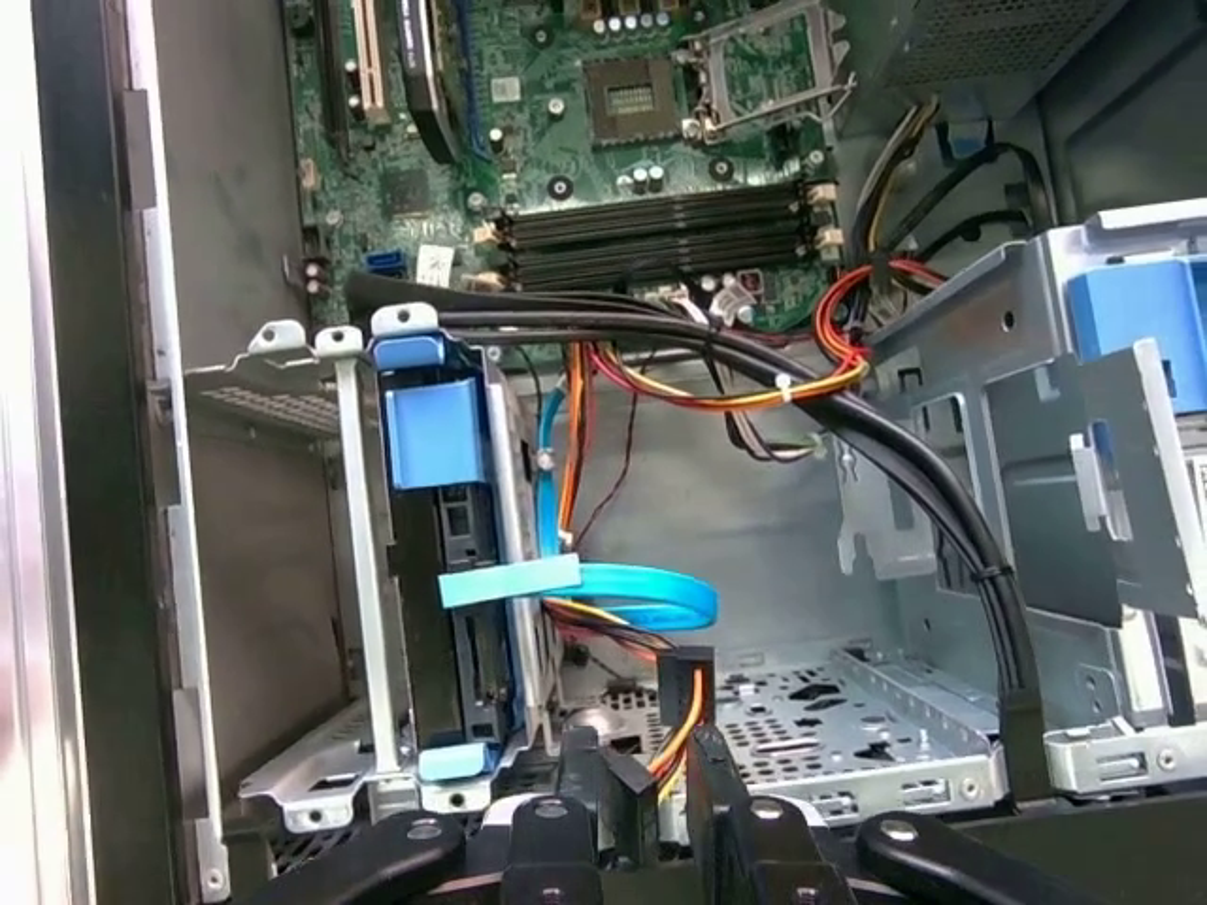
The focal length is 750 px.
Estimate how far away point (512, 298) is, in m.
0.269
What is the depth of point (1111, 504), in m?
0.179
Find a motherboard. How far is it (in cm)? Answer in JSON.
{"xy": [534, 146], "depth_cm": 34.6}
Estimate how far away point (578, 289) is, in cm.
33.8
